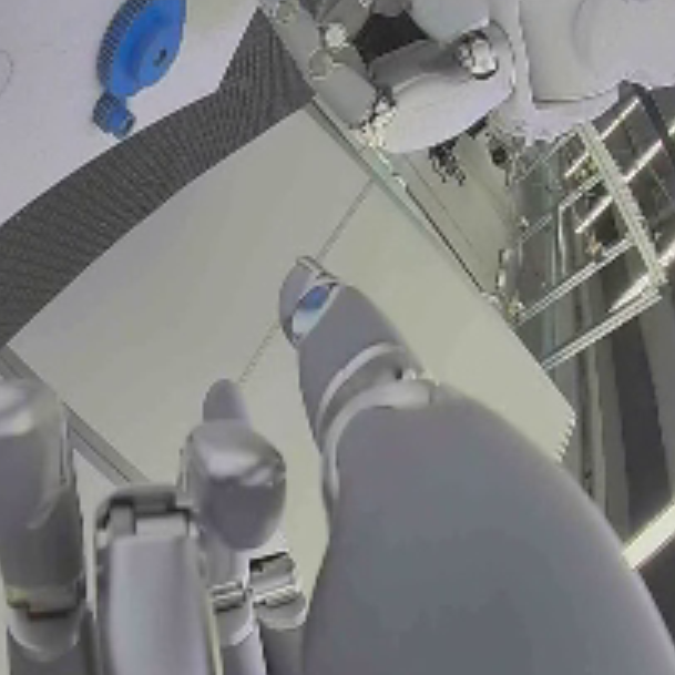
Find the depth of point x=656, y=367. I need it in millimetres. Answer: In this image, the depth of point x=656, y=367 is roughly 2247mm.
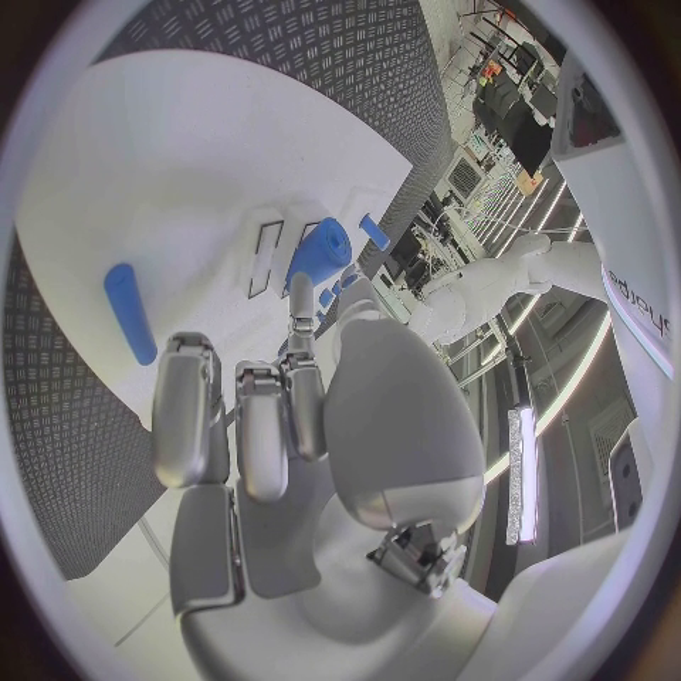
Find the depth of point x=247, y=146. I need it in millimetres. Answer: In this image, the depth of point x=247, y=146 is roughly 70mm.
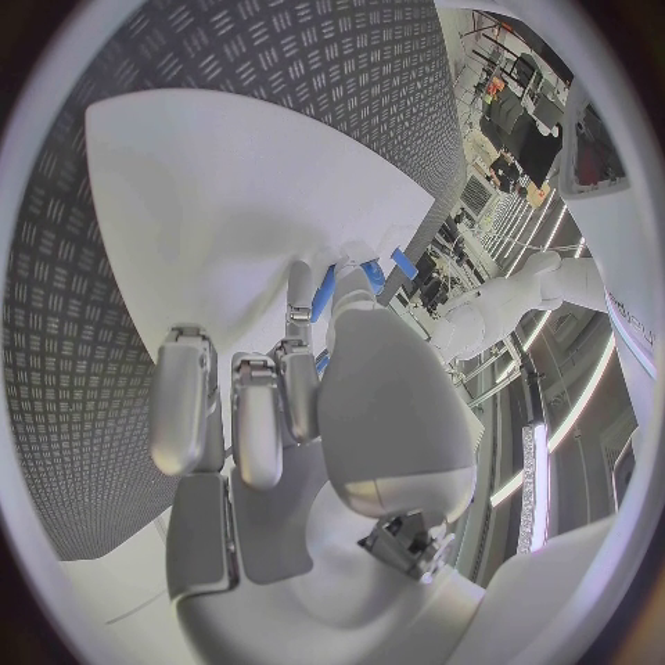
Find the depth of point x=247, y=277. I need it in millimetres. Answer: In this image, the depth of point x=247, y=277 is roughly 95mm.
